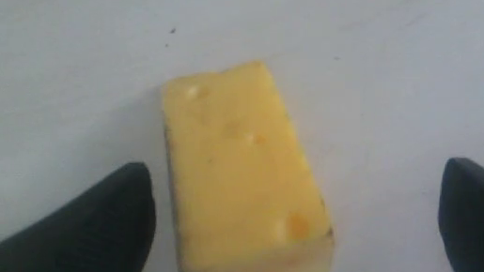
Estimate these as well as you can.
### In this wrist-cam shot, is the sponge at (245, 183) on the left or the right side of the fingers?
Left.

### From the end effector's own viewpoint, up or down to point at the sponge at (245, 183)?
Up.

